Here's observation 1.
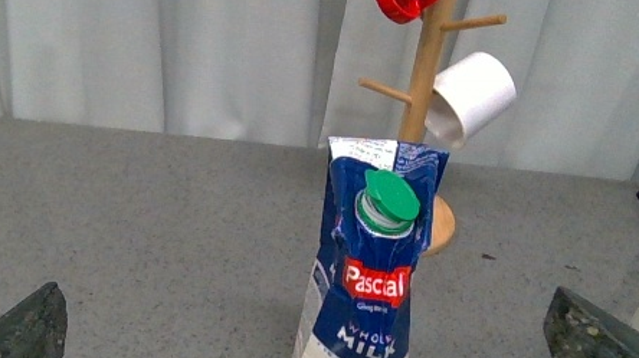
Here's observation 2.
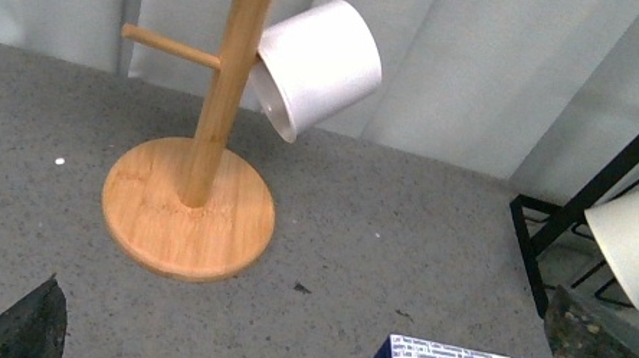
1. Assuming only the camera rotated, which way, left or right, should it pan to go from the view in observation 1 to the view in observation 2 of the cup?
right
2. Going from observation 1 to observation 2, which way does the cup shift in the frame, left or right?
left
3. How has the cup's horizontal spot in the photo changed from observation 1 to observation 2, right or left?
left
